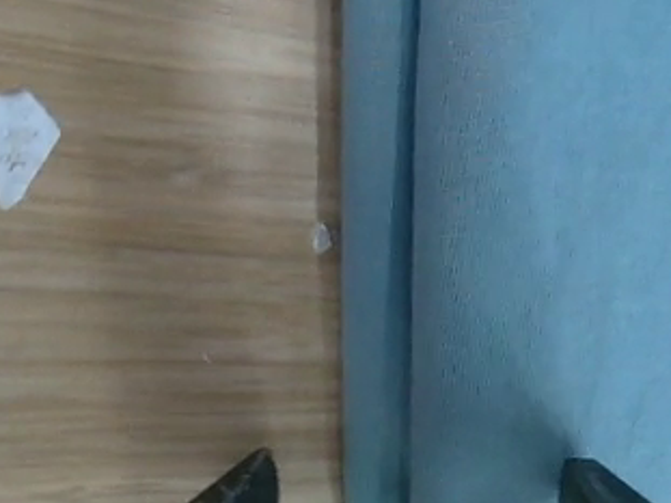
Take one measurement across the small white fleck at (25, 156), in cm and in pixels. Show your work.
Real span ≈ 1.4 cm
Edges: (23, 89), (27, 193)
Apparent span = √((27 - 23)² + (193 - 89)²) = 104 px
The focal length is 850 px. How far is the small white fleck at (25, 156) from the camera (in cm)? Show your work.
Distance from the camera = focal length × real span / apparent span = 850 × 1.4 / 104 = 11.4 cm
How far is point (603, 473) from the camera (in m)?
0.139
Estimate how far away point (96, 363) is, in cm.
13.4
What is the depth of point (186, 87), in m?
0.125
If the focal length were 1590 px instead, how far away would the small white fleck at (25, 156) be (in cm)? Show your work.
Distance from the camera = focal length × real span / apparent span = 1590 × 1.4 / 104 = 21.4 cm
